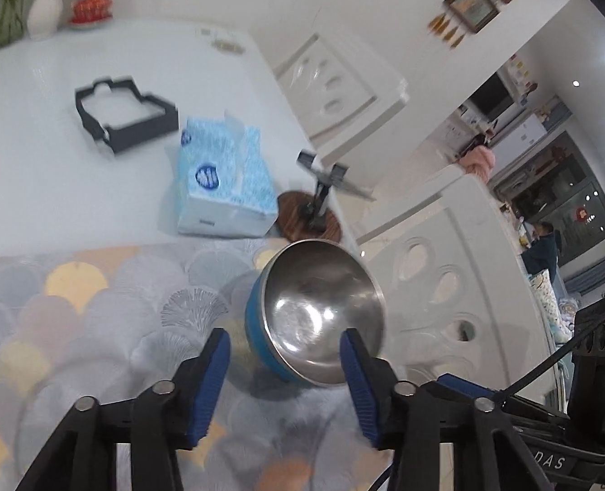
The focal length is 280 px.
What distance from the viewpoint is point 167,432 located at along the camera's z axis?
0.057 m

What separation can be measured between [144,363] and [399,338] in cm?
33.7

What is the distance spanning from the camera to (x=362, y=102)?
18.03 inches

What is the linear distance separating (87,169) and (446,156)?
4286 millimetres

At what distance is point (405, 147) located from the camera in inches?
54.19

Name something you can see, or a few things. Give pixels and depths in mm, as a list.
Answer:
- black holder (123, 110): 285 mm
- blue tissue box (223, 178): 242 mm

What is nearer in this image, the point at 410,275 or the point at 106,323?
the point at 106,323

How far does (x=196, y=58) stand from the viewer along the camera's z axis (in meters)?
0.434

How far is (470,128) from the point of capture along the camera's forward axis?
3409 mm

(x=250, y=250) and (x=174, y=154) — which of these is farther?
(x=174, y=154)

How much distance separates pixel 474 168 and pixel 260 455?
3.972 meters

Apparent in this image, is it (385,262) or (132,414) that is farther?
(385,262)

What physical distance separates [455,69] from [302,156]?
113.7 centimetres

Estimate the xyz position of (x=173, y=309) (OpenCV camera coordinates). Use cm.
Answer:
(-10.4, 5.1, 20.4)

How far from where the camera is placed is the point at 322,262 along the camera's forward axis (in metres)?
0.236

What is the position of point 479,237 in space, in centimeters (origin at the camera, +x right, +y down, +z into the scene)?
(23.4, -1.4, 31.4)

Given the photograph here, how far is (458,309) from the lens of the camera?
0.329 metres

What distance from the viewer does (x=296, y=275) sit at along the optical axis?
0.227m
